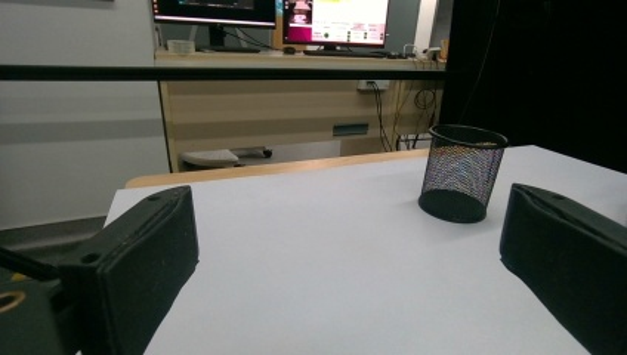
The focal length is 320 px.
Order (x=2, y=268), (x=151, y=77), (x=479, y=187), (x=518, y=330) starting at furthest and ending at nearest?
1. (x=2, y=268)
2. (x=151, y=77)
3. (x=479, y=187)
4. (x=518, y=330)

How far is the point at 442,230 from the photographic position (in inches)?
14.33

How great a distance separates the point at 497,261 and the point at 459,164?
10.7 cm

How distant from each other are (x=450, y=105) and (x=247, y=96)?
2.990 ft

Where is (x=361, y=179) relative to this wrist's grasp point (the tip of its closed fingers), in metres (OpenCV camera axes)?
(0.063, -0.004, 0.377)

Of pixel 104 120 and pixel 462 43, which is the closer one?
pixel 104 120

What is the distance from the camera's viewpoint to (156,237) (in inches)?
2.77

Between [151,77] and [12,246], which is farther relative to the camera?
[12,246]

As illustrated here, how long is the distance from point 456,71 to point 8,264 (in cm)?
178.3

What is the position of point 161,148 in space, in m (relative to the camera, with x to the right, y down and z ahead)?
(-0.646, -0.123, 1.360)

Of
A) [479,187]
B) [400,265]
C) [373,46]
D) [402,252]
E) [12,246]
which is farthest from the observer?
[373,46]

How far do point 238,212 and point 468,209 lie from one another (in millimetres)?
269

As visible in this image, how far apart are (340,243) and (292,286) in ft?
0.262

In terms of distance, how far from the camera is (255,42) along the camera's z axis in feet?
6.517

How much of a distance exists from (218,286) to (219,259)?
36 millimetres

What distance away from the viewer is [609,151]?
2.848 feet

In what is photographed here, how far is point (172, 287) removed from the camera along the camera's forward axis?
77 millimetres

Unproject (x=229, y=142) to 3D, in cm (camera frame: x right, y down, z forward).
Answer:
(-39.1, -16.2, 149.5)

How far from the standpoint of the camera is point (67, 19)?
1.067m

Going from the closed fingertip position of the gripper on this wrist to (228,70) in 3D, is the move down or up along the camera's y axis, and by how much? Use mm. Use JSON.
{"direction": "up", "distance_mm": 365}

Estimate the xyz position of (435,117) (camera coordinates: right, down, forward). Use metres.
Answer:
(0.694, -0.343, 1.830)

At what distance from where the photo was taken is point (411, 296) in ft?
0.865

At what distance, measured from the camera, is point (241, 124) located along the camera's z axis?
1.476m

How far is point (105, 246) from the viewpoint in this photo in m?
0.060

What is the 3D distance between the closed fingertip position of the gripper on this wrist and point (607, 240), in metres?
0.070

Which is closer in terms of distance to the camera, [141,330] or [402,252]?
[141,330]

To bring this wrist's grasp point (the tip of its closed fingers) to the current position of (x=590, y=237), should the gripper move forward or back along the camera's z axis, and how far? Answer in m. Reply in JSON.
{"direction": "back", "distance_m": 0.050}
